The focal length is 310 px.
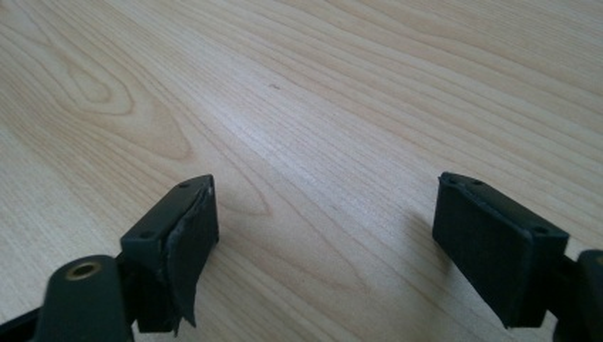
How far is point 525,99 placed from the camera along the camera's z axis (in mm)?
134

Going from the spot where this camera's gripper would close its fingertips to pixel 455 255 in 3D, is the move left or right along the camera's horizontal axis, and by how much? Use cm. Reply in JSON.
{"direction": "right", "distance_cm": 3.3}

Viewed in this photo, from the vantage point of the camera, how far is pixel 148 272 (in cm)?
6.2

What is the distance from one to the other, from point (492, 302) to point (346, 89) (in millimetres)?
97

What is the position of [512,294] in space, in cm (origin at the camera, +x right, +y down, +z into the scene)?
(4.4, 2.6, 6.4)

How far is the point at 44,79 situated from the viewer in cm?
14.0

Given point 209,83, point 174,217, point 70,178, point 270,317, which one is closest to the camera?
point 174,217

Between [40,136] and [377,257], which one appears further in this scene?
[40,136]

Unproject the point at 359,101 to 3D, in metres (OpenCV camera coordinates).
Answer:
(0.025, -0.030, 0.133)

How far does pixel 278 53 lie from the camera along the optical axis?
0.486 ft

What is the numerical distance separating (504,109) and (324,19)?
0.315ft

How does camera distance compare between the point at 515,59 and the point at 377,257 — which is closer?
the point at 377,257

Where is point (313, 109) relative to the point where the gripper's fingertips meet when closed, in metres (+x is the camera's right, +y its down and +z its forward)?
(-0.003, -0.035, 0.019)

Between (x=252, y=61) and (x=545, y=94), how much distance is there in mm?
133

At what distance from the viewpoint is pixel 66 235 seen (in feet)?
0.340

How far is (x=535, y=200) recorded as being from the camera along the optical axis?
0.363 feet

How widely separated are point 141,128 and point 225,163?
4.0 cm

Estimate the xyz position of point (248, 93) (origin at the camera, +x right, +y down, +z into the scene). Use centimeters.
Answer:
(-2.3, -3.4, 13.5)

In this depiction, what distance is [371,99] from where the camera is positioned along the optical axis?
134 mm

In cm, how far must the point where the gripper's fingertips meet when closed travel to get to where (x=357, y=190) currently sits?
1.2

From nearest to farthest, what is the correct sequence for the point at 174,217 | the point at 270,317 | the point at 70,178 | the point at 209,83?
the point at 174,217 < the point at 270,317 < the point at 70,178 < the point at 209,83

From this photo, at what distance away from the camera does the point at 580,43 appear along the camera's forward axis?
15.2 centimetres

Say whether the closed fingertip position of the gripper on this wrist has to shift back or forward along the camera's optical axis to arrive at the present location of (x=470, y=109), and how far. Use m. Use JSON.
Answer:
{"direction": "forward", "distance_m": 0.019}

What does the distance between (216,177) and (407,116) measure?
0.081 metres

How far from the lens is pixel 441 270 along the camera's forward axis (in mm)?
99

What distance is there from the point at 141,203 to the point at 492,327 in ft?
0.394

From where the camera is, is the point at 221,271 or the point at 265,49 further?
the point at 265,49
